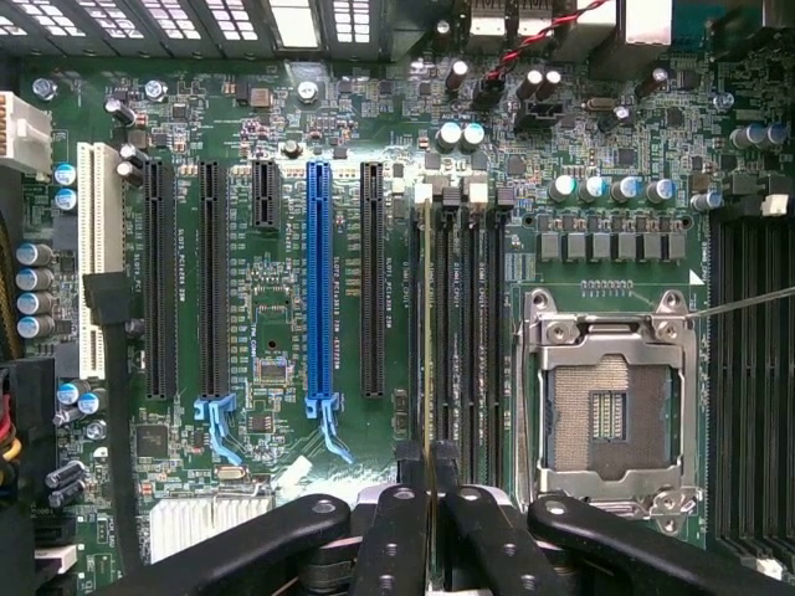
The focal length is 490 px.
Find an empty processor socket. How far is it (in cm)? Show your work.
Location: (609, 416)
Opposite edges: (538, 409), (697, 405)
Size in the image = √((697 − 538)² + (409 − 405)²) = 159 px
Physical size ≈ 6.8 cm
Depth = focal length × physical size ÷ size in the image = 490 × 6.8 ÷ 159 = 21.0 cm
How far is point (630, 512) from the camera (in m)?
0.20
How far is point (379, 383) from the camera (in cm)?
19.1
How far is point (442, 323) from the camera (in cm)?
19.4
